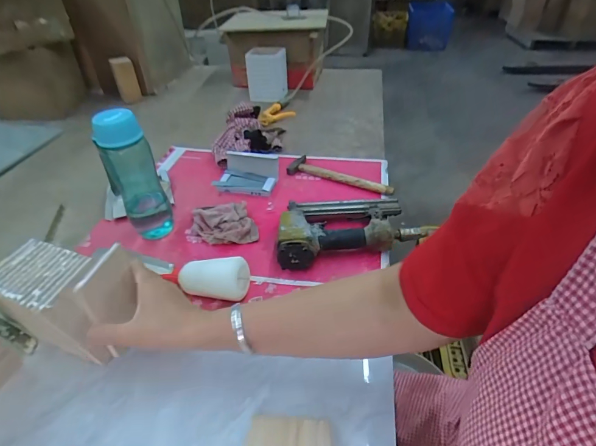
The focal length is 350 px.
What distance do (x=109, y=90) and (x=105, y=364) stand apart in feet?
3.751

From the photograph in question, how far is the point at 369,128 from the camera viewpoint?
102.3cm

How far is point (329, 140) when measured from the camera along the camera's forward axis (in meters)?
0.990

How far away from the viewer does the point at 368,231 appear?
0.589 metres

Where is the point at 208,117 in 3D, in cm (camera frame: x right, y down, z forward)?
(-32.6, -38.4, 128.5)

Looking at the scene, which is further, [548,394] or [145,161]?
[145,161]

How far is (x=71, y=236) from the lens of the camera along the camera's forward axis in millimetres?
682

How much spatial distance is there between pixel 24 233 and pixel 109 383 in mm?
423

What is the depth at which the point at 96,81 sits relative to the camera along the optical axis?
124.1 cm

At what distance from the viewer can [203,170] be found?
0.877 meters

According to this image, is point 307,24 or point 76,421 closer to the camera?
point 76,421

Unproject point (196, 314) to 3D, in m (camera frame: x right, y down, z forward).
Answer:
(-0.116, 0.105, 0.404)

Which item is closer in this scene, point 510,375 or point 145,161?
point 510,375

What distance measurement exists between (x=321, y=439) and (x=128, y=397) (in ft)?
0.760

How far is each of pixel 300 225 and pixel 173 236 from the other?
265 millimetres

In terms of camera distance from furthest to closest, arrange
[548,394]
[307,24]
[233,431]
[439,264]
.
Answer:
1. [307,24]
2. [233,431]
3. [439,264]
4. [548,394]

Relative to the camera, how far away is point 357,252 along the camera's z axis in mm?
608

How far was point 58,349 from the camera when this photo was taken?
18.43 inches

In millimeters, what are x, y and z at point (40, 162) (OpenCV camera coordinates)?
(-641, -151, 878)

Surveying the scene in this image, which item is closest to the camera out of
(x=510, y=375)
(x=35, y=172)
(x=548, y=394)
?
(x=548, y=394)

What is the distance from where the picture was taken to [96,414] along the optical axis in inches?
16.08

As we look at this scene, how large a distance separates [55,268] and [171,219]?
0.272m

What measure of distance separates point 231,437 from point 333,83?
1.202m
